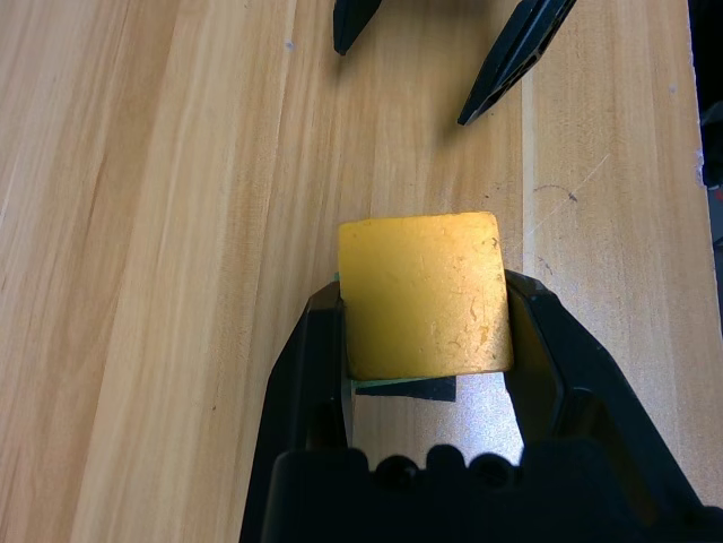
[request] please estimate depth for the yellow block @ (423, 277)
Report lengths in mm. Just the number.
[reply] 111
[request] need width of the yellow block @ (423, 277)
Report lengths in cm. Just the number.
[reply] 3.9
